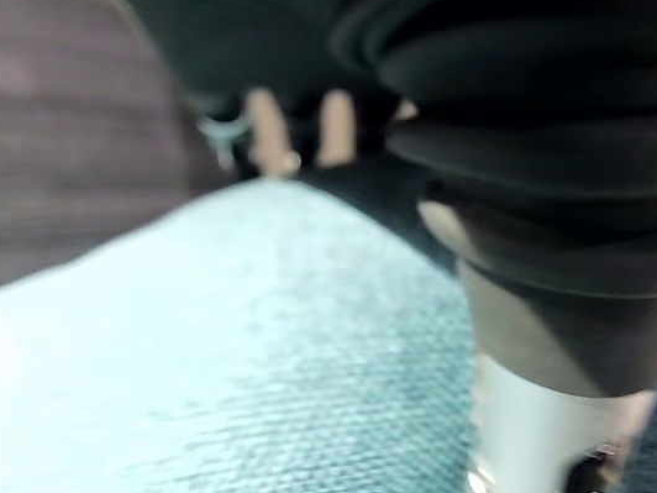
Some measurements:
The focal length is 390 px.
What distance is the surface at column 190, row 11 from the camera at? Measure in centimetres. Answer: Roughly 8.7 cm.
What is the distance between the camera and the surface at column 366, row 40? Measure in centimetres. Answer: Roughly 6.4 cm.
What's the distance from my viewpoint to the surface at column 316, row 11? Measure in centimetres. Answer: Roughly 7.0 cm.
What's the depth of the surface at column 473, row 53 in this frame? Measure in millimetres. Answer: Roughly 51 mm.
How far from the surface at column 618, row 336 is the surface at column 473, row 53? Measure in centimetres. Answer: Roughly 4.8 cm.
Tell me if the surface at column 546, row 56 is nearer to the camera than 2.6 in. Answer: Yes.
